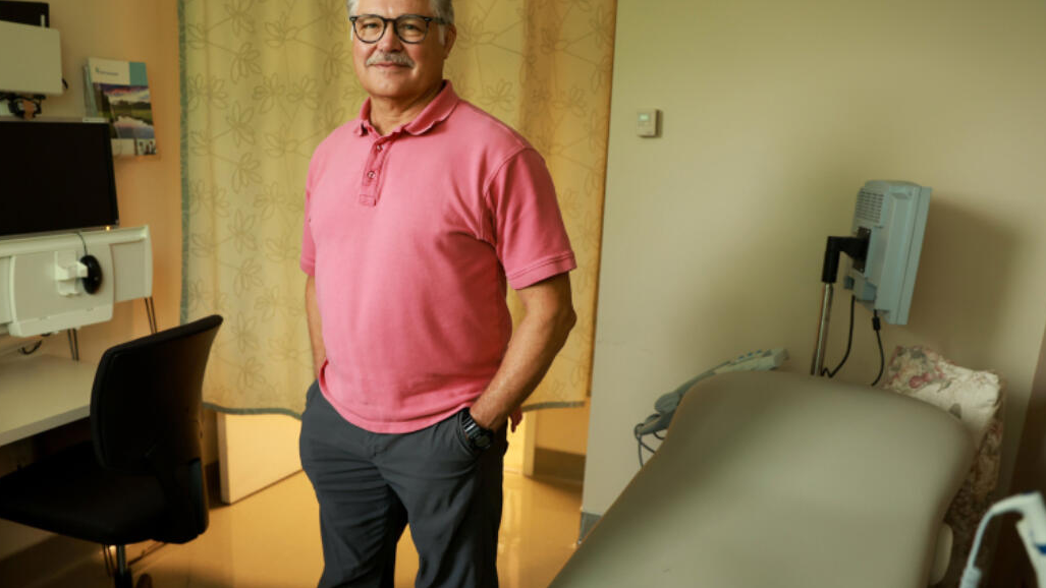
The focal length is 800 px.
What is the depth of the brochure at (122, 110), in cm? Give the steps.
Opposite edges: (112, 59), (123, 157)
Real span ~ 31.0 cm
Apparent span = sqrt((123 - 112)**2 + (157 - 59)**2) = 99 px
Depth = focal length * real span / apparent span = 800 * 31.0 / 99 = 250.5 cm
